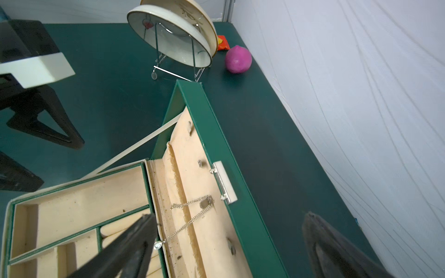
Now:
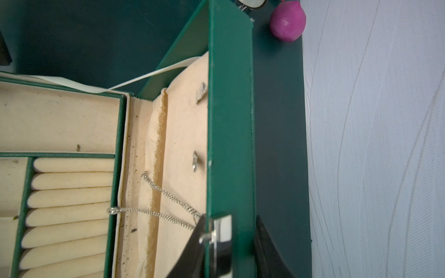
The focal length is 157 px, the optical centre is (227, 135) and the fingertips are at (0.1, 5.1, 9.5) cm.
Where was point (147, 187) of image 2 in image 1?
[178, 211]
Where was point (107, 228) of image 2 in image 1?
[159, 262]
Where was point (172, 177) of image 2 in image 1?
[191, 191]
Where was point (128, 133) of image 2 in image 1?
[152, 185]
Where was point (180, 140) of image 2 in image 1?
[188, 164]
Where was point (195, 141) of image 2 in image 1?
[197, 156]
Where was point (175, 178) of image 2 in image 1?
[193, 190]
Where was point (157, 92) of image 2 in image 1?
[164, 148]
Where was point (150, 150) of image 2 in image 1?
[171, 186]
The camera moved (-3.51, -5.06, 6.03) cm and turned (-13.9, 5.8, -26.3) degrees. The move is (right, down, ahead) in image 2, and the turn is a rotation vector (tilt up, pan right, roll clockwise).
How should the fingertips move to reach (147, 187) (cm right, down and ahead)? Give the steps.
In image 1: (178, 211)
Lens distortion: small
Corrected for the turn = (178, 211) rotated by (13.9, -5.8, 26.3) degrees = (144, 140)
Shift in y = 140 - 187 = -47 px
Pixels from centre = 140 - 135 = 5 px
Depth = (focal length · move down - pixels from centre · move ahead) / shift = (157 · (-5.06) - 5 · 6.03) / (-47) = (-794.42 - 30.15) / (-47) = -824.57 / (-47) = 17.5 cm
Right of the camera ≈ -9.0 cm
Down from the camera ≈ 5.4 cm
Offset = (right, down, depth) - fingertips = (-9.0, 5.4, 17.5) - (0.1, 5.1, 9.5) = (-9.1, 0.3, 8.0) cm
Would closing now pinch that exact spot? no
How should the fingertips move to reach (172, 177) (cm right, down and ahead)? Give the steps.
In image 1: (191, 191)
Lens distortion: small
Corrected for the turn = (191, 191) rotated by (13.9, -5.8, 26.3) degrees = (163, 128)
Shift in y = 128 - 177 = -49 px
Pixels from centre = 128 - 135 = -7 px
Depth = (focal length · move down - pixels from centre · move ahead) / shift = (157 · (-5.06) - (-7) · 6.03) / (-49) = (-794.42 - (-42.21)) / (-49) = -752.21 / (-49) = 15.4 cm
Right of the camera ≈ -5.4 cm
Down from the camera ≈ 3.8 cm
Offset = (right, down, depth) - fingertips = (-5.4, 3.8, 15.4) - (0.1, 5.1, 9.5) = (-5.5, -1.3, 5.9) cm
Would closing now pinch that exact spot? no
